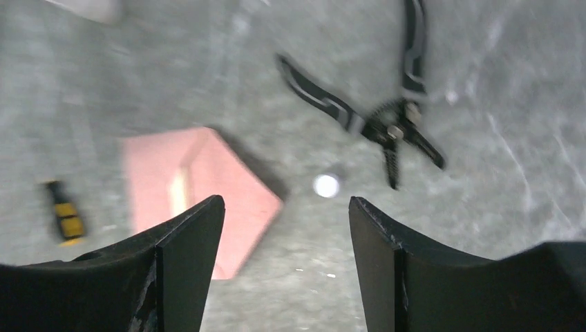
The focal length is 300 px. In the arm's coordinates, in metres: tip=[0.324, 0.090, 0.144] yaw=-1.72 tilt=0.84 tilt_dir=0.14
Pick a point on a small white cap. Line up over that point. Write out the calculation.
Small white cap: at (326, 182)
Going straight down, the gripper lands at: (337, 173)
Gap right in the image: about -0.006 m
Gap up in the image: about -0.006 m
Image right, in the arm's axes = (cos(yaw), sin(yaw)) = (cos(-1.72), sin(-1.72)) = (-0.149, -0.989)
Image up, in the arm's axes = (-sin(yaw), cos(yaw)) = (0.989, -0.149)
Move = gap right * image right + gap up * image up = -0.006 * (-0.149, -0.989) + (-0.006) * (0.989, -0.149) = (-0.005, 0.007) m
New position = tip + move = (0.324, 0.090) + (-0.005, 0.007) = (0.319, 0.097) m
Distance to move = sqrt((-0.005)^2 + 0.007^2) = 0.009 m
Lined up before the move (within 0.02 m)? 0.009 < 0.02, so yes
